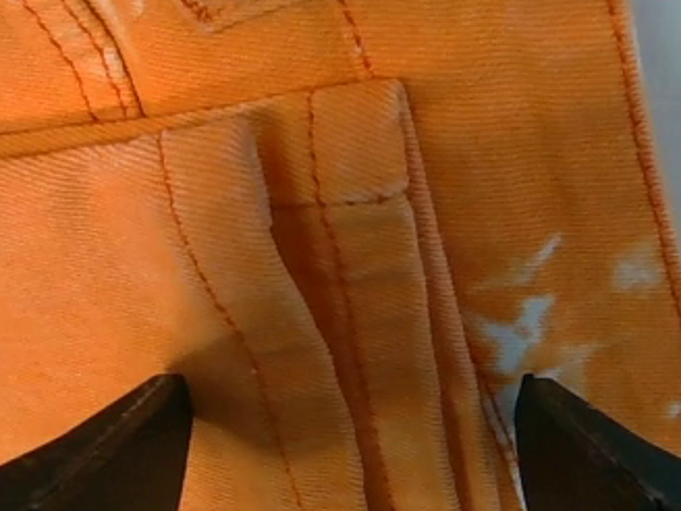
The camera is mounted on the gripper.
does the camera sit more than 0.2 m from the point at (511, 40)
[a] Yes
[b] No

b

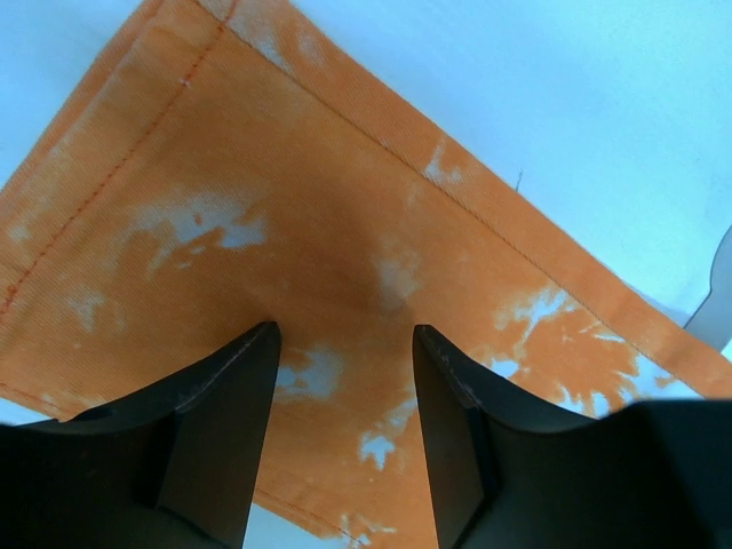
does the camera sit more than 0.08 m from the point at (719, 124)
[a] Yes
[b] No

a

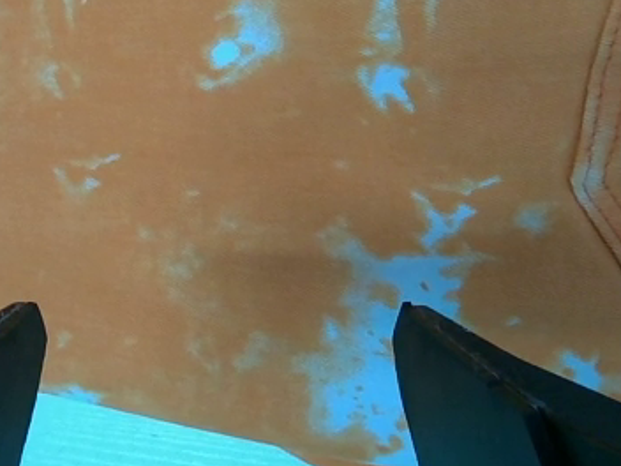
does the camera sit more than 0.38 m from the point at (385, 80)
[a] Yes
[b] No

b

